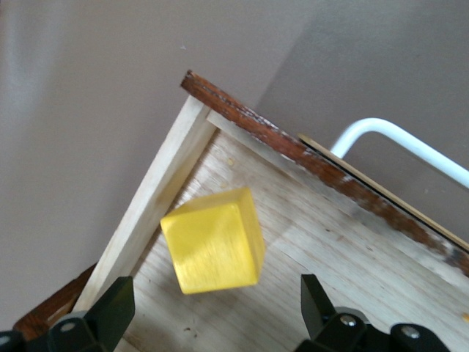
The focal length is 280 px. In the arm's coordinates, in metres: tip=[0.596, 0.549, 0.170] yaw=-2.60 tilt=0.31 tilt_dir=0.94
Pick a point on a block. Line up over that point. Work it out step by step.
Block: pixel (215, 241)
Where the gripper would land: (218, 279)
Error right in the image ≈ -0.001 m
Error up in the image ≈ 0.024 m
Image right, in the arm's axes = (cos(yaw), sin(yaw)) = (cos(-2.60), sin(-2.60)) = (-0.857, -0.516)
Image up, in the arm's axes = (-sin(yaw), cos(yaw)) = (0.516, -0.857)
Move = error right × image right + error up × image up = -0.001 × (-0.857, -0.516) + 0.024 × (0.516, -0.857) = (0.013, -0.020) m
Target = tip + move = (0.596, 0.549) + (0.013, -0.020) = (0.609, 0.529) m
Distance to move = √(0.013² + (-0.020)²) = 0.024 m
Lined up already (within 0.02 m)? 0.024 ≥ 0.02, so no
